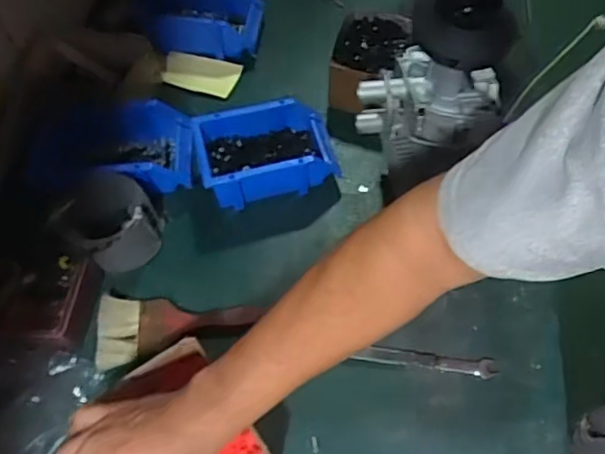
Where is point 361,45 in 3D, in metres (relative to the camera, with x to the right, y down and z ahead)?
(0.093, -0.282, 0.893)

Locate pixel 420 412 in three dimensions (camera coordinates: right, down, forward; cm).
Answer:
(13.8, 21.3, 68.0)

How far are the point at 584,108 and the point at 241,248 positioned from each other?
604 millimetres

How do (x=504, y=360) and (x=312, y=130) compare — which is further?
(x=312, y=130)

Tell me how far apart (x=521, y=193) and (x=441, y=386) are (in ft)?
1.47

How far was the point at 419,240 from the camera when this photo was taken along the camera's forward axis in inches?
15.85

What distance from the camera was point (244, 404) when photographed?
0.47 m

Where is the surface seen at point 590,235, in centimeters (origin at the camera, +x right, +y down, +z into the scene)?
(14.2, 0.5, 27.3)

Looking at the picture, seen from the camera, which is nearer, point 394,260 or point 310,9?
point 394,260

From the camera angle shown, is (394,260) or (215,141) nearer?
(394,260)

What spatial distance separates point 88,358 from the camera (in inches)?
28.56

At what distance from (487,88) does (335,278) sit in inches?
13.09

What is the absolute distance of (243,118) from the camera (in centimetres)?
84.1

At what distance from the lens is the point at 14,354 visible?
0.72 meters

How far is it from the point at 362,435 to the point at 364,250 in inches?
13.07

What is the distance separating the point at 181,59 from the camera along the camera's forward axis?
0.99 metres

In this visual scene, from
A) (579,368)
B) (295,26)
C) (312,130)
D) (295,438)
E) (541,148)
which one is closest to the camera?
(541,148)

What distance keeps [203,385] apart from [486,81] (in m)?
0.43

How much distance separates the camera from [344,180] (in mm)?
844

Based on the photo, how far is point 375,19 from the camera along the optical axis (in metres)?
0.91

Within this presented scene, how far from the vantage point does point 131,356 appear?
724mm

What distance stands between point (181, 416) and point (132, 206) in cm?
34.8

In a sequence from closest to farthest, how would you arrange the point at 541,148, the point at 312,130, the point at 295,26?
the point at 541,148, the point at 312,130, the point at 295,26
